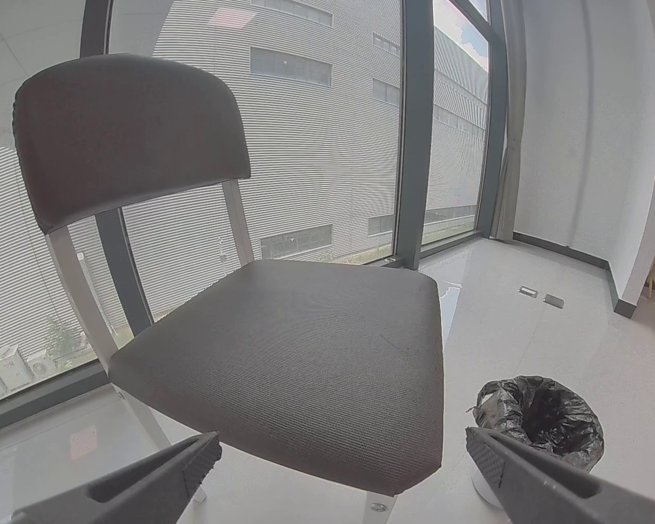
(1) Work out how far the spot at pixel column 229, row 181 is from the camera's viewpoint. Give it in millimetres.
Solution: I'd say 514 mm.
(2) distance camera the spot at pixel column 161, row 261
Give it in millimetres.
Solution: Roughly 845 mm from the viewpoint.
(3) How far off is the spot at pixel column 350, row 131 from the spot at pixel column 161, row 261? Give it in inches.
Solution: I get 40.5 in.
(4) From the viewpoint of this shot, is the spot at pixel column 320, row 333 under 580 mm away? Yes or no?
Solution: yes
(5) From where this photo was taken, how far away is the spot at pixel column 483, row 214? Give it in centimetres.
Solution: It's about 254.0 cm away.
